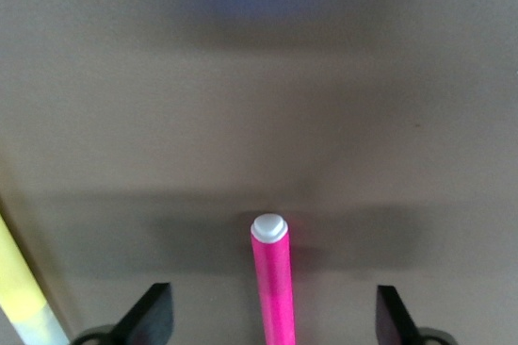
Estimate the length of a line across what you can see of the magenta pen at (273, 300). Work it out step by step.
Physical span ≈ 1.5 cm
Edge pixels: (260, 301), (293, 299)
Apparent span = √((293 - 260)² + (301 - 299)²) = 33 px
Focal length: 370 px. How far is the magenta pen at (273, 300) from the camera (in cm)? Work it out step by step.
Depth = focal length · physical span / apparent span = 370 · 1.5 / 33 = 16.8 cm
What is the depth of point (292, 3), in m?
0.116
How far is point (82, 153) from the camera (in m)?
0.141
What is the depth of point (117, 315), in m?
0.186
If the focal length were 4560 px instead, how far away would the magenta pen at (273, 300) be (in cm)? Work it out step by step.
Depth = focal length · physical span / apparent span = 4560 · 1.5 / 33 = 207.3 cm
